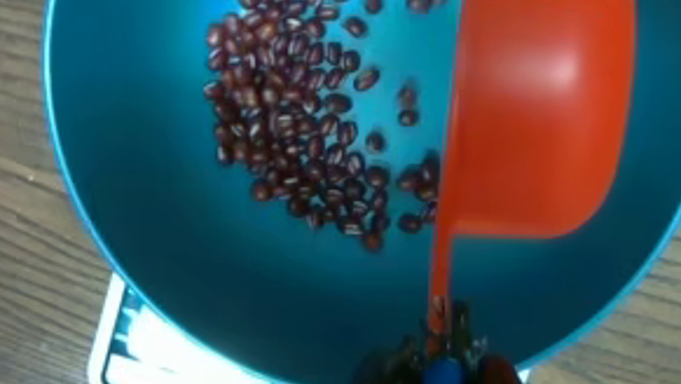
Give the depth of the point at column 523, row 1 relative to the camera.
4.7 in

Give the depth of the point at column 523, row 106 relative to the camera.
4.7 in

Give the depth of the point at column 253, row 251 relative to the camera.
9.5 in

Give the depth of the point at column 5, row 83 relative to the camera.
12.0 in

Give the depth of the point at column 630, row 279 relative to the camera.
7.2 in

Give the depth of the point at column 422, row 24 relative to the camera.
9.5 in

